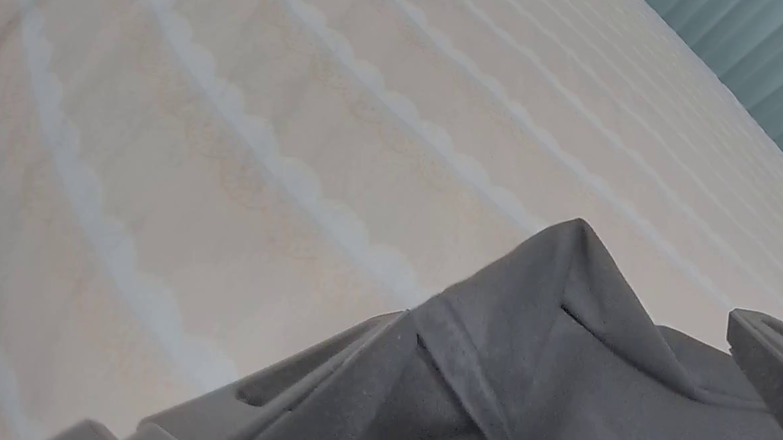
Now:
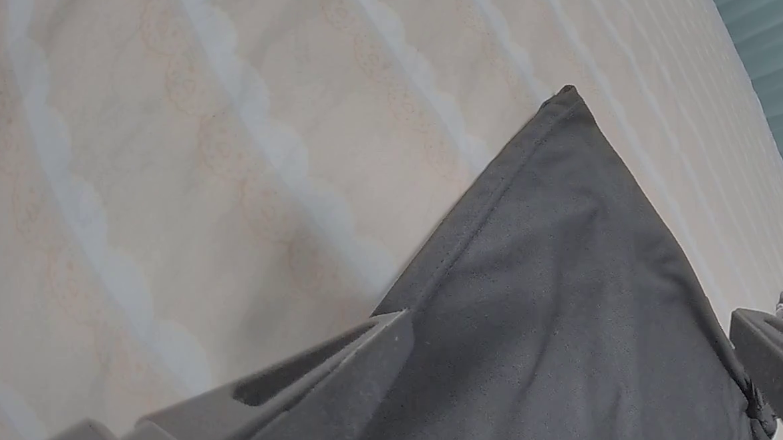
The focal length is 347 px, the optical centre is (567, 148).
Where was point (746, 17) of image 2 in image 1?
[698, 15]
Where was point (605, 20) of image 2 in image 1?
[495, 27]
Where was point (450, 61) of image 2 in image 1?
[267, 87]
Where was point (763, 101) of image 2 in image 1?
[739, 93]
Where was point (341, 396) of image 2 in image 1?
on the gripper
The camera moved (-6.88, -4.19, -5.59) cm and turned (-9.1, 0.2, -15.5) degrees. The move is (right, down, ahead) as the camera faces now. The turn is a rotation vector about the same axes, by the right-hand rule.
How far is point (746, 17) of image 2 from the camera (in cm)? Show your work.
In image 1: (698, 15)
Lens distortion: too large to triangulate
Estimated depth: about 132.5 cm
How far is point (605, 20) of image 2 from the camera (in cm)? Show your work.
In image 1: (495, 27)
Lens distortion: small
Without the rotation = (495, 27) rotated by (9.1, -0.2, 15.5) degrees = (534, -55)
Shift in y = -55 - 20 = -75 px
Pixels from centre = -55 - 148 = -203 px
Depth = (focal length * move down - pixels from centre * move ahead) / shift = (347 * (-4.19) - (-203) * (-5.59)) / (-75) = (-1453.93 - 1134.77) / (-75) = -2588.7 / (-75) = 34.5 cm
